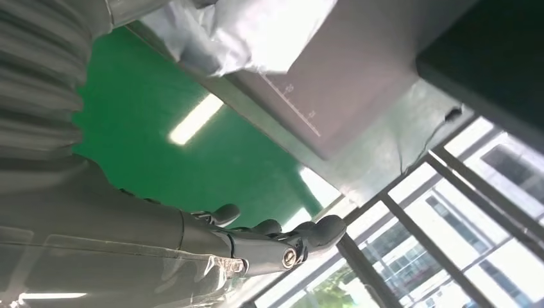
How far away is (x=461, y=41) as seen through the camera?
26.3 centimetres

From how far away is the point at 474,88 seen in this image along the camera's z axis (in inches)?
9.67

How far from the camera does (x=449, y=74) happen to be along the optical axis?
26.2cm

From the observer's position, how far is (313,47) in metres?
0.216

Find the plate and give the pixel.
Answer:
(359,84)

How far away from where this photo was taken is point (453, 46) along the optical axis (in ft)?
0.873

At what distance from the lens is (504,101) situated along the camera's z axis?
0.229m

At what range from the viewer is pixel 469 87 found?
249 millimetres
